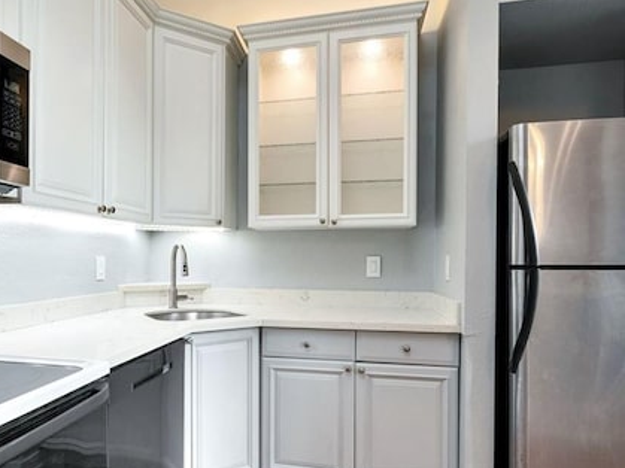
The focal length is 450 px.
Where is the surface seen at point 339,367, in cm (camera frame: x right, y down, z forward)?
(11, 60, 207)

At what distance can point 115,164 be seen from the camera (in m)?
1.92

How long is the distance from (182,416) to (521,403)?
1310mm

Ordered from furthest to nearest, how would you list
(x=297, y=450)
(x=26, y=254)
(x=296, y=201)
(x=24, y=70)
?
(x=296, y=201)
(x=297, y=450)
(x=26, y=254)
(x=24, y=70)

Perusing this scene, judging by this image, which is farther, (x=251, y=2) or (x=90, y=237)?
(x=251, y=2)

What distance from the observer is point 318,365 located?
2084 mm

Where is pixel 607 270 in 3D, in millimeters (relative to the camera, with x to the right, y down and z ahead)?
(1050, 134, 1789)

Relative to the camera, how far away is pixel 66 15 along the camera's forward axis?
1.60 metres

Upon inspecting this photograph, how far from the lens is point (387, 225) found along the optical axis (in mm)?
2384

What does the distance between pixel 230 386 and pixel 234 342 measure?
0.20 metres

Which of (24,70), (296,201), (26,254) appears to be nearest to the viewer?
(24,70)

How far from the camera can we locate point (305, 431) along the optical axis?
6.84 ft

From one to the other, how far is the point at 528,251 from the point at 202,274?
1758mm

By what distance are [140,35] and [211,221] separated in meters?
0.99

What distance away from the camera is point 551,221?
180cm

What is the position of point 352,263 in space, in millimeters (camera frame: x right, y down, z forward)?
(219, 169, 2671)

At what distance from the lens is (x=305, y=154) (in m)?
2.50

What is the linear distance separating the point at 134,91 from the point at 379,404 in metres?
1.84

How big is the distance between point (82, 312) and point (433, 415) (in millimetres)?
1642

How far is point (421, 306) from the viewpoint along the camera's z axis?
2.59 metres

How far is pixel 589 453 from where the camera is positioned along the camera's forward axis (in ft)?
5.88

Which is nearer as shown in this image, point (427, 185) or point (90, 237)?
point (90, 237)
